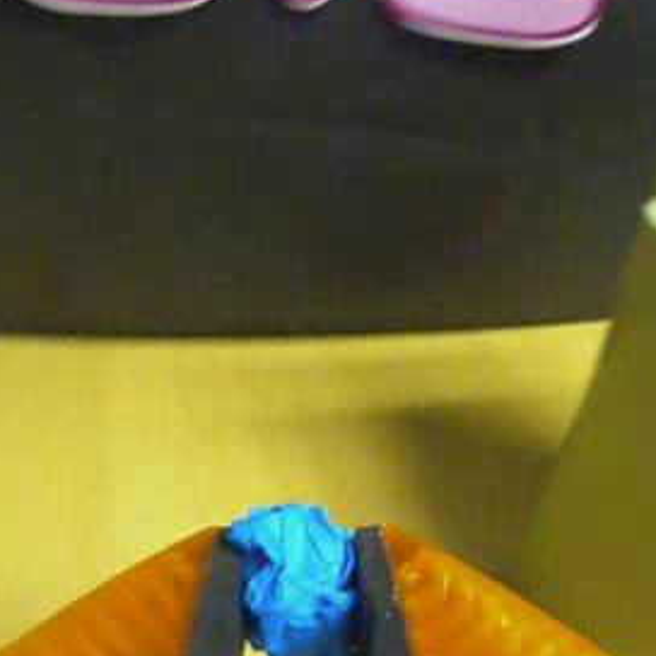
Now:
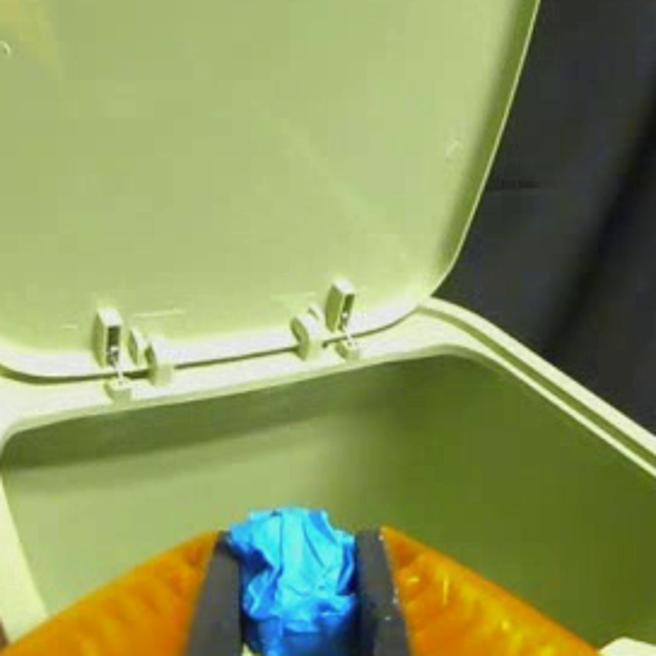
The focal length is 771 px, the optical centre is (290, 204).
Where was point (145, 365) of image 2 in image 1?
out of view
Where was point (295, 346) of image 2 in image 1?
out of view
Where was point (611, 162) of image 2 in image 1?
out of view
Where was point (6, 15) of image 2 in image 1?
out of view
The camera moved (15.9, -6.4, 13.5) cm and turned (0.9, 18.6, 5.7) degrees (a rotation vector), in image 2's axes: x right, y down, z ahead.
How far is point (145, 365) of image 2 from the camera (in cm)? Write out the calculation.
Match in image 1: out of view, so can't triangulate
Estimated depth ≈ 24.5 cm
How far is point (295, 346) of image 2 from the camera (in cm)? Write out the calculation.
Match in image 1: out of view, so can't triangulate
Estimated depth ≈ 27.5 cm
